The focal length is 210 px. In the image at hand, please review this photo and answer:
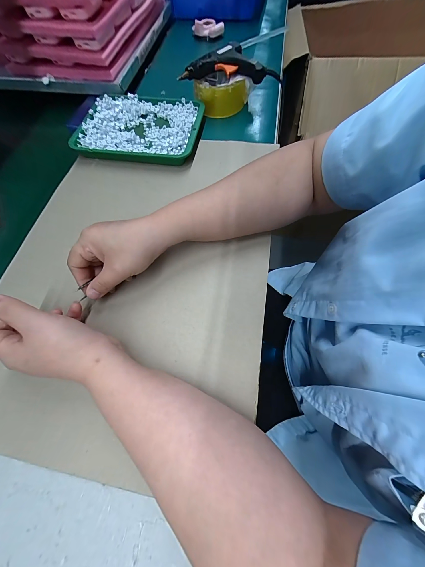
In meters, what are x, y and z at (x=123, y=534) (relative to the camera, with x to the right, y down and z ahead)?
(-0.076, 0.216, 0.185)

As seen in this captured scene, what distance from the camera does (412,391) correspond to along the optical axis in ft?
0.458

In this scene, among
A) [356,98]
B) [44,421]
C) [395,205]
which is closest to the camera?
[395,205]

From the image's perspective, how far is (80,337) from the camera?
188 millimetres

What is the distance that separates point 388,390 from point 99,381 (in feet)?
0.725

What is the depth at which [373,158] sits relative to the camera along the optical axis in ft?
0.659

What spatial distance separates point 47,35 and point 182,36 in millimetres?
352

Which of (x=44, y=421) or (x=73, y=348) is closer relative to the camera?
(x=73, y=348)

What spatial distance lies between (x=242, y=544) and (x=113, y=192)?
428 mm

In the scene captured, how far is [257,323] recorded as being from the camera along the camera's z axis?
0.253m

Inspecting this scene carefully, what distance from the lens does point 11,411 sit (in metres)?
0.231

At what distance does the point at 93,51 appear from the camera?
38.3 centimetres

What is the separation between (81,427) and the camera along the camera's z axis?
0.226m

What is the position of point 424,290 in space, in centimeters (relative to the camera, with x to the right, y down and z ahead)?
(15.9, 0.5, 16.1)

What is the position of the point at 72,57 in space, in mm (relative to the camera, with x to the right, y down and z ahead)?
(-260, -420, 399)

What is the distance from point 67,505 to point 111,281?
8.22 inches

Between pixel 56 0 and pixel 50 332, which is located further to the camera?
pixel 56 0

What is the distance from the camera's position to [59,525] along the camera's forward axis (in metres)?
0.190

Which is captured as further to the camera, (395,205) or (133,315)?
(133,315)

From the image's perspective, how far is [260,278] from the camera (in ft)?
0.914

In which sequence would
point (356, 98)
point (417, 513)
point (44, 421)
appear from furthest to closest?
point (356, 98) → point (44, 421) → point (417, 513)

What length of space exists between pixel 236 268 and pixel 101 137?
342 millimetres

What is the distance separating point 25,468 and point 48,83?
640mm
